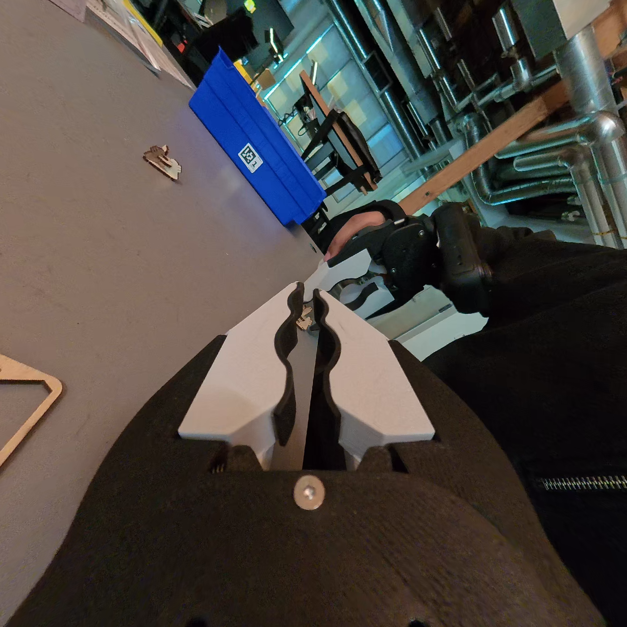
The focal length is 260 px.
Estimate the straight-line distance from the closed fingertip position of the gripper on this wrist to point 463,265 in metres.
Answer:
0.11

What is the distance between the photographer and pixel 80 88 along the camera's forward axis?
0.22 metres

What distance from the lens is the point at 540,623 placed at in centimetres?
3.7

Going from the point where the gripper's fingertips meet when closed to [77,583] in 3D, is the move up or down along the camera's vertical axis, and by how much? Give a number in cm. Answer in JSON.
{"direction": "down", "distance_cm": 5.8}

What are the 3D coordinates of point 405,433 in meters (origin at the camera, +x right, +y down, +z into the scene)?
(0.023, 0.030, 0.065)

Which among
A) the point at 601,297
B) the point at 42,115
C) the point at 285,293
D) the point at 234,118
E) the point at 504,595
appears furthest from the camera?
the point at 234,118

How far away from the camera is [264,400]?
7.2 cm

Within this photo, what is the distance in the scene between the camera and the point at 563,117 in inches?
99.47

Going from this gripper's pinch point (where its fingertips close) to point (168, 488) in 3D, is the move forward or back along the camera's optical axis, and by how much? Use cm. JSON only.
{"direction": "back", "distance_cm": 9.9}

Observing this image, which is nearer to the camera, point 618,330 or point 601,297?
point 618,330

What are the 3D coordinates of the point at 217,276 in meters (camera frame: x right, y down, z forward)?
(-0.083, -0.033, 0.229)

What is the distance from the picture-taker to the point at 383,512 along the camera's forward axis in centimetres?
4.8

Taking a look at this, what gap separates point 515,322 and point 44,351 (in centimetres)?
38.0

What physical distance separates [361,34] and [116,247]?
23.674 ft

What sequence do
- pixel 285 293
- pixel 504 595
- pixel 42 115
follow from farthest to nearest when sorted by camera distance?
pixel 42 115 → pixel 285 293 → pixel 504 595

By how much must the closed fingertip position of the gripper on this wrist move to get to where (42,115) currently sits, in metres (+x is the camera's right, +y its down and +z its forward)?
(-0.171, -0.110, 0.013)

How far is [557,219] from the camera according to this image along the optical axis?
298.0 cm

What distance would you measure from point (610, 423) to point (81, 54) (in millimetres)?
539

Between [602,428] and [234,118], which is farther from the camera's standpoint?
[234,118]

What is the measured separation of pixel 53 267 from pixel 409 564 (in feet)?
0.54

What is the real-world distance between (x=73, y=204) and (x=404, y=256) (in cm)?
24.8

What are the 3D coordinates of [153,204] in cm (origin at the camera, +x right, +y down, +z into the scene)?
(-12.8, -8.7, 21.1)

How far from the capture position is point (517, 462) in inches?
7.94

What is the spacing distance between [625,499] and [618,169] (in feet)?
9.46

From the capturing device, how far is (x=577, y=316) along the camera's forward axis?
0.24 metres

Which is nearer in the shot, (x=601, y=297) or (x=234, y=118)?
(x=601, y=297)

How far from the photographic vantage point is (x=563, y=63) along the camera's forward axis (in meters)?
1.93
